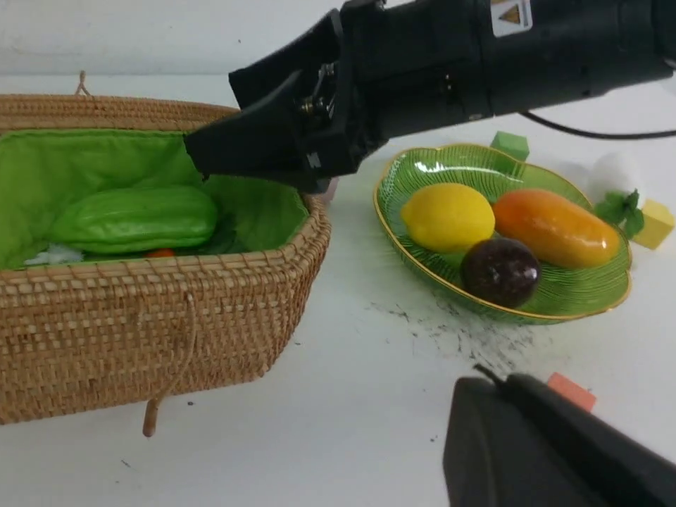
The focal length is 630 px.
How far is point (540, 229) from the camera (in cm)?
57.3
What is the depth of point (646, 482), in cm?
8.2
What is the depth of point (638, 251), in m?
0.663
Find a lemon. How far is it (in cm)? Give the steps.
Location: (445, 212)
Edges: (410, 236), (485, 198)
Span in pixels = sqrt((485 - 410)^2 + (236 - 198)^2) = 84 px
Actual span ≈ 7.5 cm
Depth = focal length * actual span / span in pixels = 630 * 7.5 / 84 = 56.2 cm
